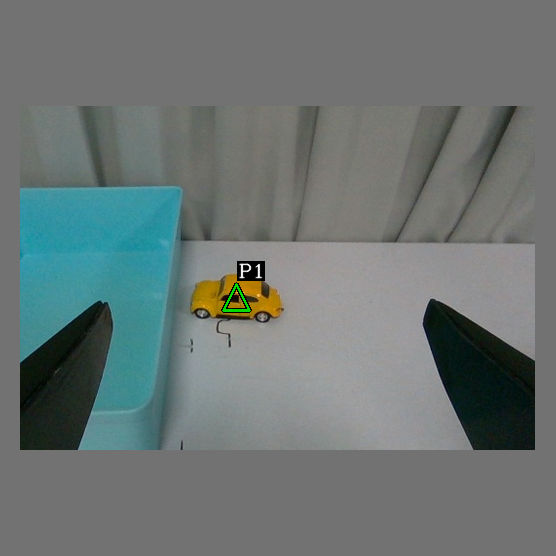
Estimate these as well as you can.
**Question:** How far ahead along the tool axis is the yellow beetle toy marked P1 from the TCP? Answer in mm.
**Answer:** Approximately 258 millimeters.

